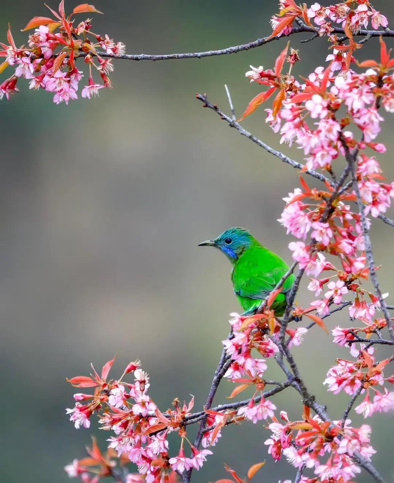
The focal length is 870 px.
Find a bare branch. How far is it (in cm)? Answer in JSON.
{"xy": [368, 245], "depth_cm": 81.1}
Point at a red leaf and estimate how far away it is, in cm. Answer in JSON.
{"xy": [257, 102], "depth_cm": 95.5}
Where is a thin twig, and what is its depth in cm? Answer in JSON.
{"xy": [259, 142], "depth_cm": 102.0}
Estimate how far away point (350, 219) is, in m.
0.857
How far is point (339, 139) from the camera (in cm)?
81.3
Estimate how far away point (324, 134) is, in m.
0.803
